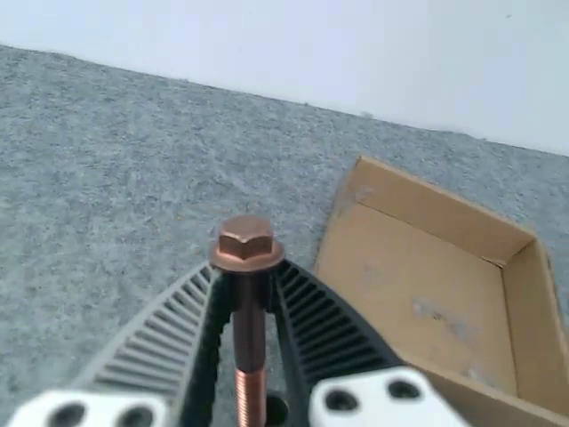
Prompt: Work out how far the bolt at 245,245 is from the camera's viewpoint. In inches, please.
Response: 4.3 in, roughly.

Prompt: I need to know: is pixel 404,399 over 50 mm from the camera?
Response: yes

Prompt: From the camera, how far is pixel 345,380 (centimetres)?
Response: I'd estimate 7.4 cm.

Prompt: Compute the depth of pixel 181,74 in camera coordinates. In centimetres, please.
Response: Depth: 35.5 cm.

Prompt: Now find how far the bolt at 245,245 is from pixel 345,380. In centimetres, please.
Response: Straight line: 4.6 cm.

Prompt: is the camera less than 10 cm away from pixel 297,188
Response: no

